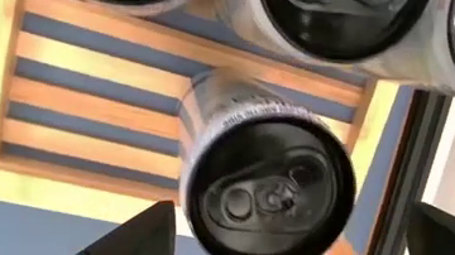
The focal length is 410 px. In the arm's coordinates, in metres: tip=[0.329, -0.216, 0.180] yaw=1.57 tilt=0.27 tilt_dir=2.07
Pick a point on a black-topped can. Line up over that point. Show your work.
Black-topped can: pixel (271, 189)
Going straight down, the gripper lands at: (282, 205)
Error right in the image ~ -0.003 m
Error up in the image ~ 0.005 m
Image right, in the arm's axes = (cos(yaw), sin(yaw)) = (cos(1.57), sin(1.57)) = (0.001, 1.000)
Image up, in the arm's axes = (-sin(yaw), cos(yaw)) = (-1.000, 0.001)
Move = error right * image right + error up * image up = -0.003 * (0.001, 1.000) + 0.005 * (-1.000, 0.001) = (-0.005, -0.003) m
Target = tip + move = (0.329, -0.216) + (-0.005, -0.003) = (0.324, -0.219) m
Length of the move = sqrt((-0.005)**2 + (-0.003)**2) = 0.006 m
Already lined up (within 0.02 m)? 0.006 < 0.02, so yes
